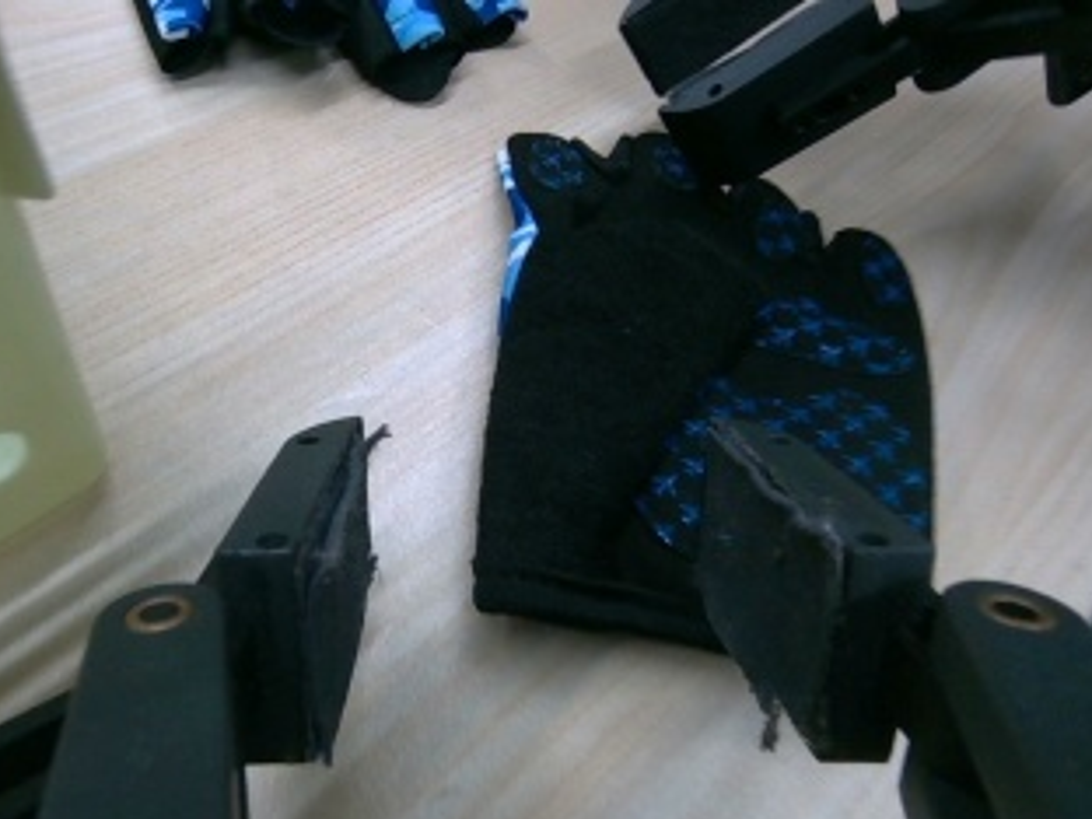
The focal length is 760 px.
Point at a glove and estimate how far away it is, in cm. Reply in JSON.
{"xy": [691, 316], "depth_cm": 13.8}
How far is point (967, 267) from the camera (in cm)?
18.2
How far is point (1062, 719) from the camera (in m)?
0.051
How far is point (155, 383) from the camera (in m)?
0.128
